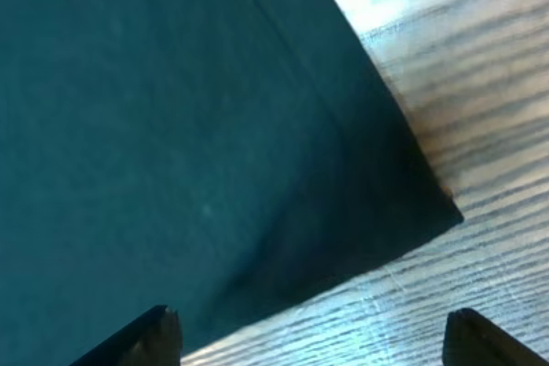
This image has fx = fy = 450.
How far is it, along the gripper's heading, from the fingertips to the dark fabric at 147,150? 61mm.
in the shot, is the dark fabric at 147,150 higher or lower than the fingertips Higher.
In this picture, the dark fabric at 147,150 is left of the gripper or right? Left.
